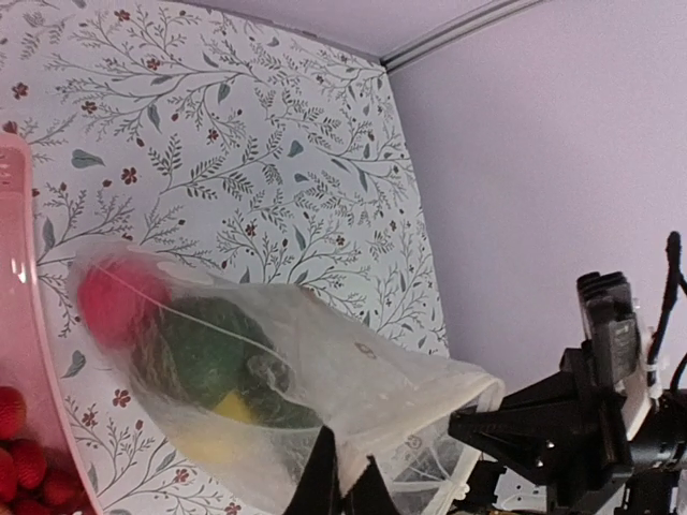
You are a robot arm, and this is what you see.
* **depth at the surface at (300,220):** 44.1 cm
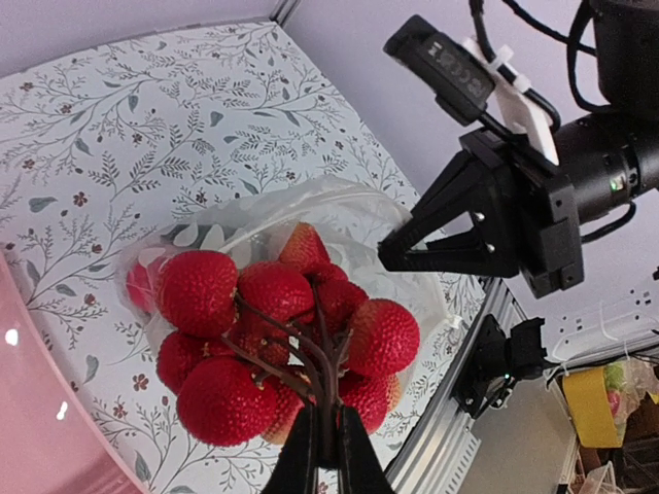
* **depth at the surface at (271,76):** 54.4 cm
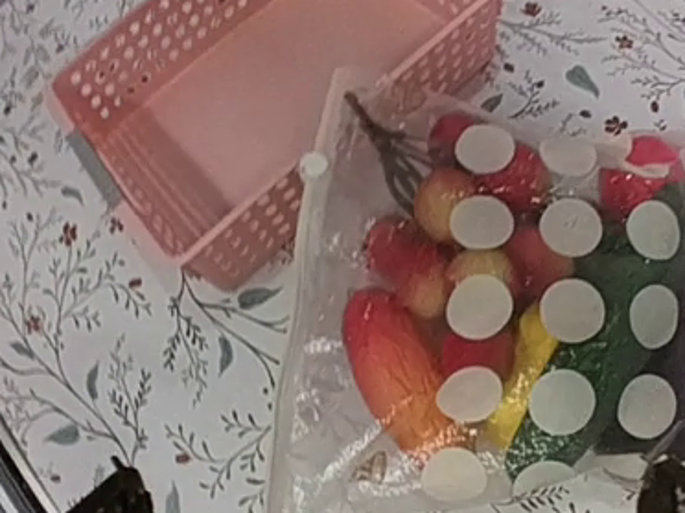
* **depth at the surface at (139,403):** 40.7 cm
